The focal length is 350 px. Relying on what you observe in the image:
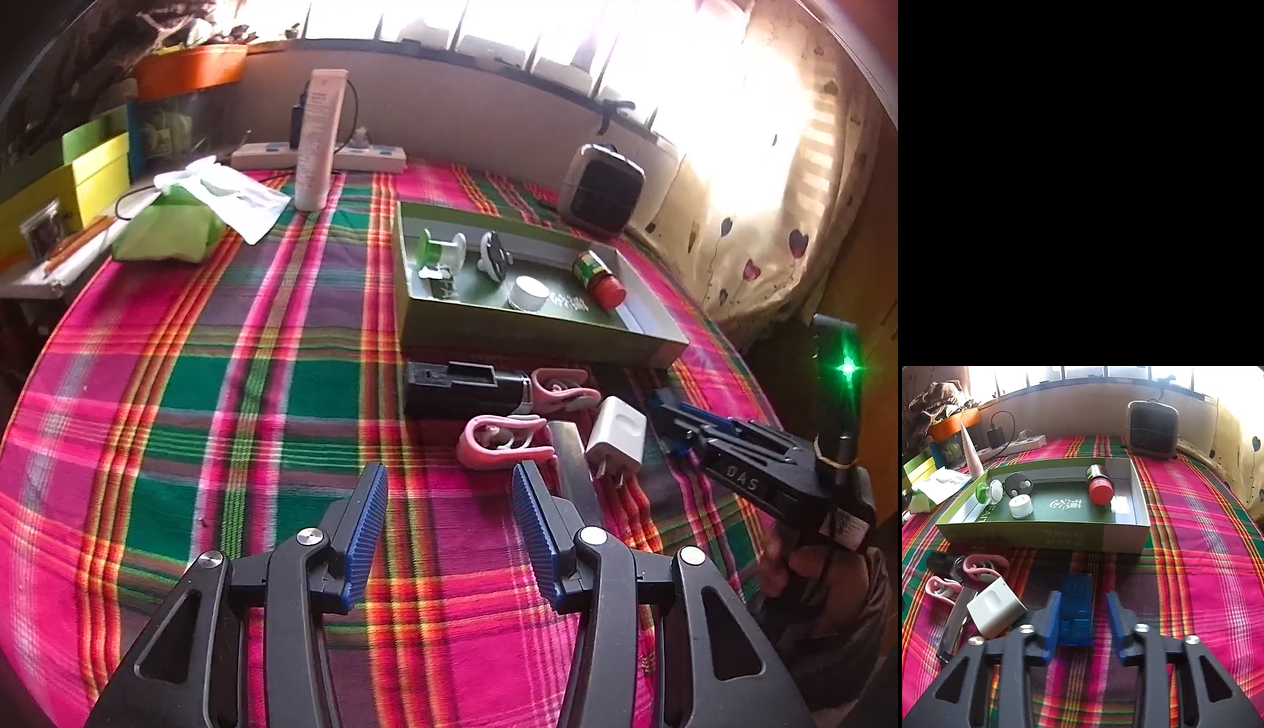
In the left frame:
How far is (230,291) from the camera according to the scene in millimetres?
199

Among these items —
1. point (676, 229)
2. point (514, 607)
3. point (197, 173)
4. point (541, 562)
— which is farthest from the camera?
point (676, 229)

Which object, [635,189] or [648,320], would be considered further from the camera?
[635,189]

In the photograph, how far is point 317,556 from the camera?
6.9cm

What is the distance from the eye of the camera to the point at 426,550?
13.3cm

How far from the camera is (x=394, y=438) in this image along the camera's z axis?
0.164 metres

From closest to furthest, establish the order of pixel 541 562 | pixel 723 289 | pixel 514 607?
pixel 541 562 < pixel 514 607 < pixel 723 289

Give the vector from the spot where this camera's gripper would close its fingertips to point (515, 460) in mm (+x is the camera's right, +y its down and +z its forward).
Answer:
(32, 4, 30)

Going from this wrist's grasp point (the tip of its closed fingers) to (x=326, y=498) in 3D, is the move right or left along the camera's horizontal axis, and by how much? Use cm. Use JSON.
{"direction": "left", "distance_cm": 5.2}

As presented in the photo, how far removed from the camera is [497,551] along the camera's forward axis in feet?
0.455

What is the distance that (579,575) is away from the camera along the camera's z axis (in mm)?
67

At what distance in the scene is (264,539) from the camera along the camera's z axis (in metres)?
0.116

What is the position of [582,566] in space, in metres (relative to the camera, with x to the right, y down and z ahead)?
(0.032, 0.044, 0.070)

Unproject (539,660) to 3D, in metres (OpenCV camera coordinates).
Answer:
(0.039, 0.119, 0.107)

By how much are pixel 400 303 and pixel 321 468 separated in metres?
0.109

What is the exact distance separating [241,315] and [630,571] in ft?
0.753

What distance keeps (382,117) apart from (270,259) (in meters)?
0.453

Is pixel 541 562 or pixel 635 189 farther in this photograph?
pixel 635 189

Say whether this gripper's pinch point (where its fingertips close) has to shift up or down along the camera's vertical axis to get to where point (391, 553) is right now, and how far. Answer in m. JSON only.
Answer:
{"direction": "down", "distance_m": 0.036}

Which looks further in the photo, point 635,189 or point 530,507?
point 635,189

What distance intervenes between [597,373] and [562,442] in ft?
0.287

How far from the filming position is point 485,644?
11.0cm

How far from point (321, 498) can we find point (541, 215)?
0.472 metres

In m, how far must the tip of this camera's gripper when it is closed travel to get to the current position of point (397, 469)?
0.033

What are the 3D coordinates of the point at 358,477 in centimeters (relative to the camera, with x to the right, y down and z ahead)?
(-4.0, 4.3, 14.7)

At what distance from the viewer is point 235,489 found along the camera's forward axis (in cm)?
12.5

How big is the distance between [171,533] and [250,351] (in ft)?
0.358
